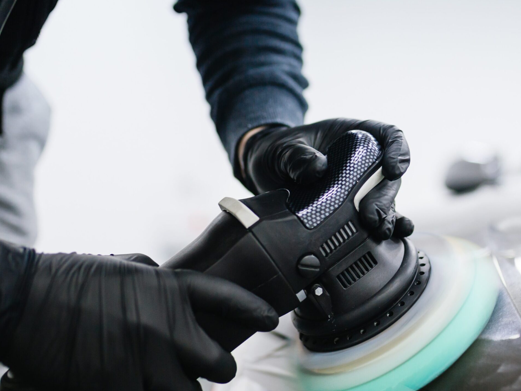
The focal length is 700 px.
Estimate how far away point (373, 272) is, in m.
0.464
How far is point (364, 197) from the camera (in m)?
0.461
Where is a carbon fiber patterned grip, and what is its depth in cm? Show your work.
Location: (335, 177)
Edge pixels: (300, 219), (371, 136)
Size in pixels = √((371 - 300)² + (219 - 136)²) = 109 px
Physical size ≈ 7.0 cm
Distance = focal length · physical size / size in pixels = 700 · 7.0 / 109 = 45.0 cm
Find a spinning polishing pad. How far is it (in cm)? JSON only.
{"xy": [400, 342], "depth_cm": 44.8}
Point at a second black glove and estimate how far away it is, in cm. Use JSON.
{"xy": [111, 331], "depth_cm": 40.6}
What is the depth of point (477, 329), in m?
0.446
